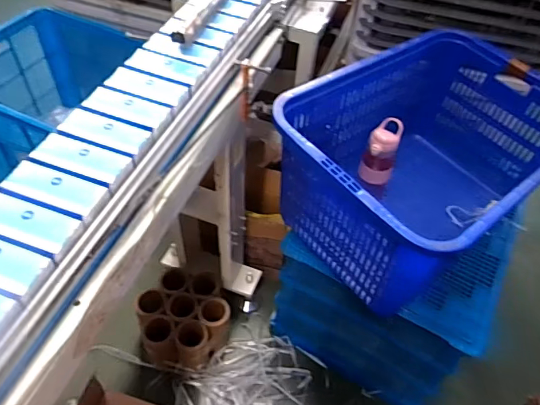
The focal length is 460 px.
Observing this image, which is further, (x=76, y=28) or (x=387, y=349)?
(x=76, y=28)

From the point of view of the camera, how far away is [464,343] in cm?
113.0

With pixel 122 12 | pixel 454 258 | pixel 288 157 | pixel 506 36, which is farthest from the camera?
pixel 122 12

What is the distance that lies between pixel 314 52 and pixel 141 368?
1.108m

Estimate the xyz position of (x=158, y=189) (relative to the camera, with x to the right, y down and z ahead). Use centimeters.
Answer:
(-18.6, -2.2, 77.6)

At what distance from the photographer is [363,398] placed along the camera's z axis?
152.1cm

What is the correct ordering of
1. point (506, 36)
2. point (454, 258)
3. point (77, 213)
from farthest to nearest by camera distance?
point (506, 36) → point (454, 258) → point (77, 213)

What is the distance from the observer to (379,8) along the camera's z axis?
1415 mm

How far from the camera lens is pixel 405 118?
1.496m

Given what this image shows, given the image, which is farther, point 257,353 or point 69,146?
point 257,353

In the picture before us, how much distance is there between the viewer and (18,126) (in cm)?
160.0

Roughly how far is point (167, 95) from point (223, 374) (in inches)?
40.29

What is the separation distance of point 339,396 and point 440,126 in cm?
95.1

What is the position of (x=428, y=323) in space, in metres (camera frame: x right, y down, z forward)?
(0.407, 0.310, 1.151)

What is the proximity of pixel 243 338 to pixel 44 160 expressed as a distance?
3.495 ft

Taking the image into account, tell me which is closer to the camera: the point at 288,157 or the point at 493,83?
the point at 288,157

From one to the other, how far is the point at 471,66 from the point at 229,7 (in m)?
0.727

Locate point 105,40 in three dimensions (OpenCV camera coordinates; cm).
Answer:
(-67.3, -66.1, 189.2)

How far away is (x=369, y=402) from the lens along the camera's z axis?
1.514 metres

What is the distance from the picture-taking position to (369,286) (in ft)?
3.481

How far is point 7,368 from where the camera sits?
0.566m

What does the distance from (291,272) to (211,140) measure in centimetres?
57.3

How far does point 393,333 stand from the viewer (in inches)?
49.16
